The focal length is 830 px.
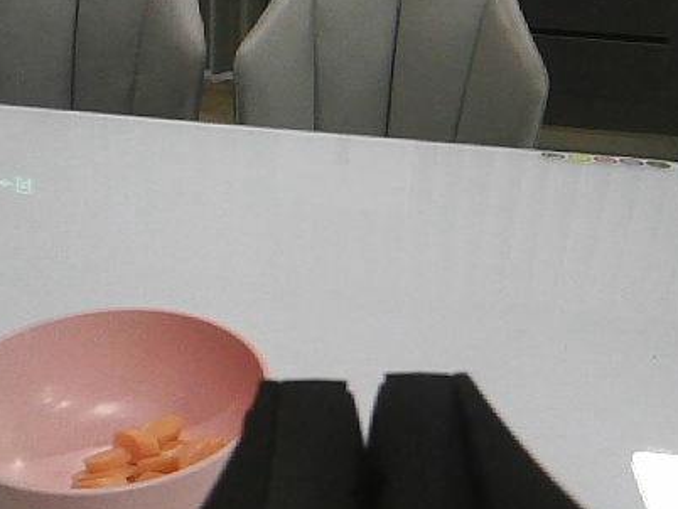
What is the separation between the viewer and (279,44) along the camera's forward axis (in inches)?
49.49

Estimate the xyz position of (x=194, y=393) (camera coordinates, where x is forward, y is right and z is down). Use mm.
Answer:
(421, -72, 69)

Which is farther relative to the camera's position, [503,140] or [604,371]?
[503,140]

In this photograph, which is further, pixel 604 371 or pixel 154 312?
pixel 604 371

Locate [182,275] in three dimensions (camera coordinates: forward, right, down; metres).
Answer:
(0.587, -0.110, 0.015)

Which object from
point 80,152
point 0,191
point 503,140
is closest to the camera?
point 0,191

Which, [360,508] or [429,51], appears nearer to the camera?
[360,508]

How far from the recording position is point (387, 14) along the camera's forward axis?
132.1 centimetres

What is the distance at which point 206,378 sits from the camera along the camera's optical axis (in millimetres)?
420

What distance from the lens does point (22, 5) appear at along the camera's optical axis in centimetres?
134.8

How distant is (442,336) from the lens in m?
0.537

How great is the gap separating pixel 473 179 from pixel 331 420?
0.717 meters

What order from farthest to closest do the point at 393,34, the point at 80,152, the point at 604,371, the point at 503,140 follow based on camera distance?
the point at 393,34 > the point at 503,140 > the point at 80,152 > the point at 604,371

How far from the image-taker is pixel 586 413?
471 millimetres

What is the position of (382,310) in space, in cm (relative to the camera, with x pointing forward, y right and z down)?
(56.2, 2.9, 3.8)

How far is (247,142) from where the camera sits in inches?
34.05

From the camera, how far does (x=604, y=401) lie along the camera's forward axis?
0.483 m

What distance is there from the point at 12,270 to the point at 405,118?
0.860m

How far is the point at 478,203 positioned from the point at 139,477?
458 mm

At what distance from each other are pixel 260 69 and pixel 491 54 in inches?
13.85

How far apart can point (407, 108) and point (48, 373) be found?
39.50 inches

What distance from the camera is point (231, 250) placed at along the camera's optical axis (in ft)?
2.064

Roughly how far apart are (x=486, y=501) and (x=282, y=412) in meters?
0.033
